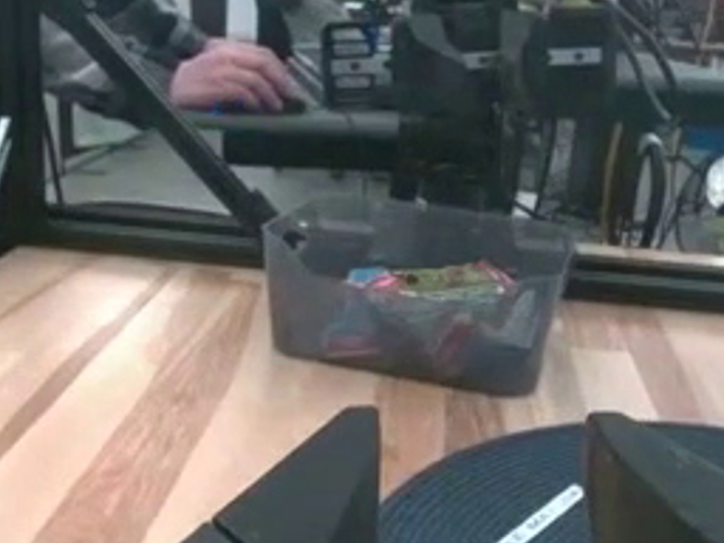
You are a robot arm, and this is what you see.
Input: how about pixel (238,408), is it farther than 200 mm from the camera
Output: Yes
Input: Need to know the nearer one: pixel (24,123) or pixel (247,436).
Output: pixel (247,436)
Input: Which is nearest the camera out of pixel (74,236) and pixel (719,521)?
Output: pixel (719,521)
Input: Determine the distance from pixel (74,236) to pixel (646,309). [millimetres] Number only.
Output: 484
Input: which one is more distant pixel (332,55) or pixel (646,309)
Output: pixel (646,309)
